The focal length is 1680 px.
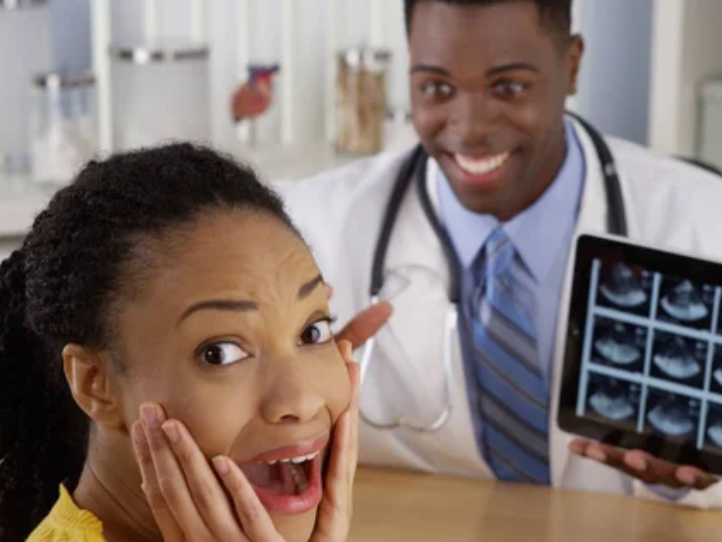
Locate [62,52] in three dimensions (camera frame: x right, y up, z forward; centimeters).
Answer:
(-55, 41, 314)

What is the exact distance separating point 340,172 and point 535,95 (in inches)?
13.5

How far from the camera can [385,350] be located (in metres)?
2.04

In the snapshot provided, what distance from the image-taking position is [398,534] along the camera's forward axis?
1578 millimetres

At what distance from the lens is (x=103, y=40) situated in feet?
10.2

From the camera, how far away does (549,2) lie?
186 cm

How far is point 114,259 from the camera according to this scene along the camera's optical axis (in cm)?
115

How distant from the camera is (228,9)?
3167 mm

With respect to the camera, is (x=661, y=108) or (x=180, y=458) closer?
(x=180, y=458)

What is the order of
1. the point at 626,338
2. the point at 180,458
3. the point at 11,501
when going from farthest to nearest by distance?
the point at 626,338, the point at 11,501, the point at 180,458

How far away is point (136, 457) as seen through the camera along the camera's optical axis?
116 cm

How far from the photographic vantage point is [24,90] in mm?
2985

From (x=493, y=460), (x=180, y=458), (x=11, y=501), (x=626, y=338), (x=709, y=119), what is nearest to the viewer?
(x=180, y=458)

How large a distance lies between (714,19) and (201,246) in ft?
6.40

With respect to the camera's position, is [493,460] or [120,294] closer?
[120,294]

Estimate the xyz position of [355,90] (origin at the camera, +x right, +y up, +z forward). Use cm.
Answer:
(-1, 33, 310)

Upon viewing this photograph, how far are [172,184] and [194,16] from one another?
2.01 metres

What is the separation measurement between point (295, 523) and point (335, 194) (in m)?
0.96

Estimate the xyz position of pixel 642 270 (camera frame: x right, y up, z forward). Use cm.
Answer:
(26, 0, 156)

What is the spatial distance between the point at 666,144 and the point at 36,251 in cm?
187

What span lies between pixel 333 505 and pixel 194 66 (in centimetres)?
185

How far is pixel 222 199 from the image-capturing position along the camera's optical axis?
118 cm

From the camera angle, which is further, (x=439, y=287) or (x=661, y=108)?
(x=661, y=108)
